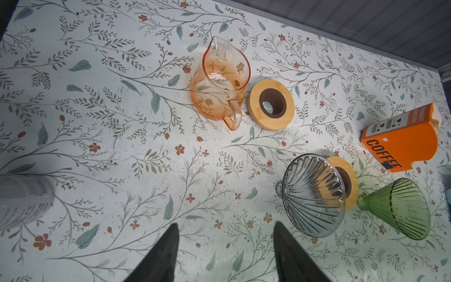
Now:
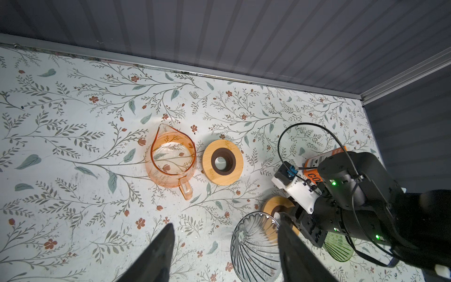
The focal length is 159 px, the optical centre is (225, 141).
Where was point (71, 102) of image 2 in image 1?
[122, 17]
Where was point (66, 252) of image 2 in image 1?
[108, 159]
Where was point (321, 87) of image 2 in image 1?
[389, 52]
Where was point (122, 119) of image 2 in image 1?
[168, 43]
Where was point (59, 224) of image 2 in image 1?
[103, 130]
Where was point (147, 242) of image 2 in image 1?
[185, 169]
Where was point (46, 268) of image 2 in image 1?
[89, 168]
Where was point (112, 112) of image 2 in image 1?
[160, 34]
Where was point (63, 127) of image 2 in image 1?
[113, 40]
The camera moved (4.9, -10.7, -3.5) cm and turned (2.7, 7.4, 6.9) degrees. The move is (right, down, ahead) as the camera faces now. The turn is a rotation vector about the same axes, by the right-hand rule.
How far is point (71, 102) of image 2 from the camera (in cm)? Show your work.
Match in image 1: (122, 17)
Lens distortion: small, but non-square pixels can throw off triangulation
Depth: about 31.7 cm
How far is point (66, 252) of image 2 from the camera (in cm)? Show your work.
Match in image 1: (108, 159)
Lens distortion: small, but non-square pixels can throw off triangulation
Depth: about 25.6 cm
